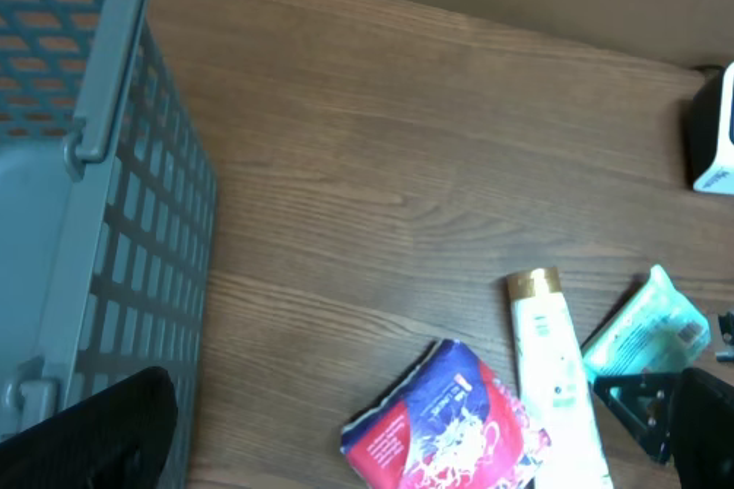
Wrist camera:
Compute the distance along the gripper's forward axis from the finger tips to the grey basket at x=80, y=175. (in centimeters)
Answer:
12.5 centimeters
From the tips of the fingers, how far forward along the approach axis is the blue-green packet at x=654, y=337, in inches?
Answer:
11.4 inches
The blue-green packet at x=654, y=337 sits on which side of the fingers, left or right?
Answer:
right
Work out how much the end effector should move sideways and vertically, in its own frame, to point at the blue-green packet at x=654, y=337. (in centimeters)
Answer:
22.9 centimeters right / 22.1 centimeters down
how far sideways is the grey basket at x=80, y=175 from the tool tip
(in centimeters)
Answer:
14.7 centimeters left
